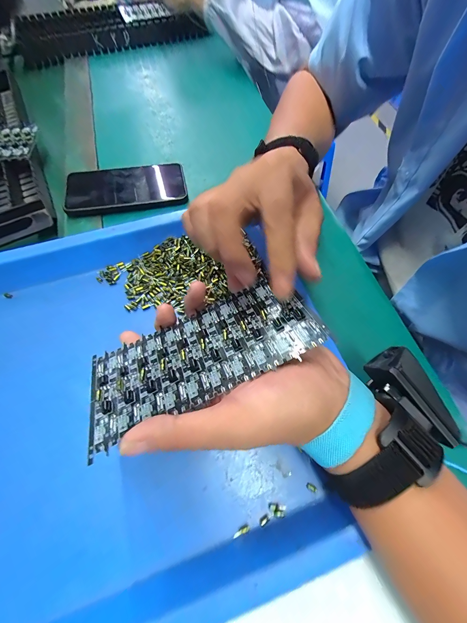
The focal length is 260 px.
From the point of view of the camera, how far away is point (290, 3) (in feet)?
1.50

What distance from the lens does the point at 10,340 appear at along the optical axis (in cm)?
30.2

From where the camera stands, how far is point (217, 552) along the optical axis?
0.624 ft

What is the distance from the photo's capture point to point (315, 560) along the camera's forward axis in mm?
169

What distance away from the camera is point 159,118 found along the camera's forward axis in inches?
17.63

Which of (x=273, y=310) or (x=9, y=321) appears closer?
(x=273, y=310)

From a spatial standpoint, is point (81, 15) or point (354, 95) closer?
point (354, 95)

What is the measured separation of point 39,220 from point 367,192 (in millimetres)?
484

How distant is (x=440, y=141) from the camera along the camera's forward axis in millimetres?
230

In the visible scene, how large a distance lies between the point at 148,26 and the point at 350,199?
60.4 cm

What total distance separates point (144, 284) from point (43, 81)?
1.979ft

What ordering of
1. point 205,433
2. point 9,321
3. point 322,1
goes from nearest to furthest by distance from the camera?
point 205,433
point 9,321
point 322,1

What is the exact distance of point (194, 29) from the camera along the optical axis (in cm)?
59.3

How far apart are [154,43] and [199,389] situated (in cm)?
79.0

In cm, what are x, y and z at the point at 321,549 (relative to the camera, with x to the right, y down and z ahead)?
(5.9, 16.0, 17.2)

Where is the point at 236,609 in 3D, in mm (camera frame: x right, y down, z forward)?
(2, 184, 159)

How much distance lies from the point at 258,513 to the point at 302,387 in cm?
14.0

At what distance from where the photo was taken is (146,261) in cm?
30.7

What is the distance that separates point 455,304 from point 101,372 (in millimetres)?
324

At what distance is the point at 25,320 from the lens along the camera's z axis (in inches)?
11.95

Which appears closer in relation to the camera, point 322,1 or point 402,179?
point 402,179

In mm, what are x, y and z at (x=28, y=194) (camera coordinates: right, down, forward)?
(-300, -171, 375)

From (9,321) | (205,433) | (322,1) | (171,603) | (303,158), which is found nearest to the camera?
(205,433)
